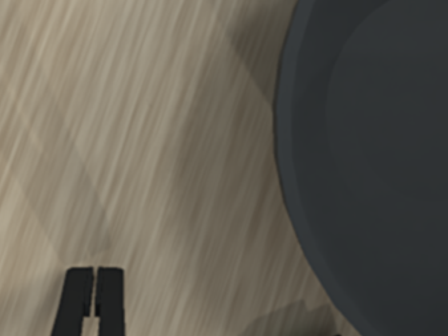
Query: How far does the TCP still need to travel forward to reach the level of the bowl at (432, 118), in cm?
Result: 2.8 centimetres
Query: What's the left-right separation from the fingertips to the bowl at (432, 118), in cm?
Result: 9.2 centimetres to the right
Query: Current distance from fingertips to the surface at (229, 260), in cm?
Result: 3.6 centimetres
